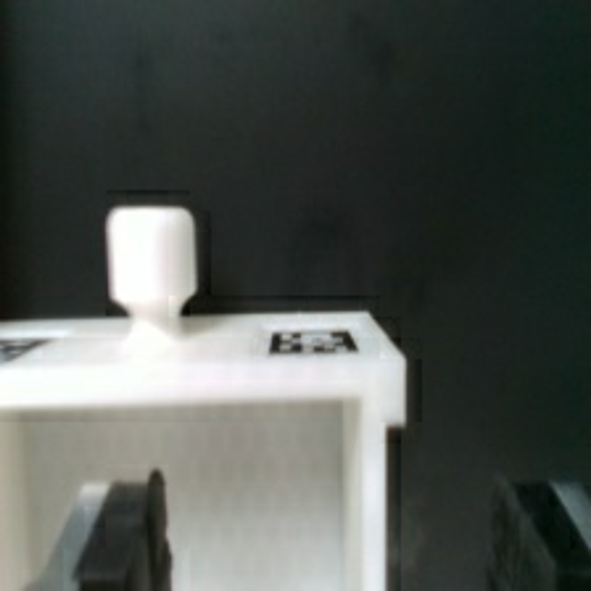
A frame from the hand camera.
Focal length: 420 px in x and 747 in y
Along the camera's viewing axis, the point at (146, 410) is 12.2 centimeters out.
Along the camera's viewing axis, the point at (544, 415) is 12.5 centimeters out.
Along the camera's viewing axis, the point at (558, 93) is 11.5 centimeters out.
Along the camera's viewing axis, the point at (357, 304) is 12.1 centimeters out.
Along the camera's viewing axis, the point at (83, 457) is 12.4 centimeters out.
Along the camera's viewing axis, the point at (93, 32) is 11.4 centimeters out.
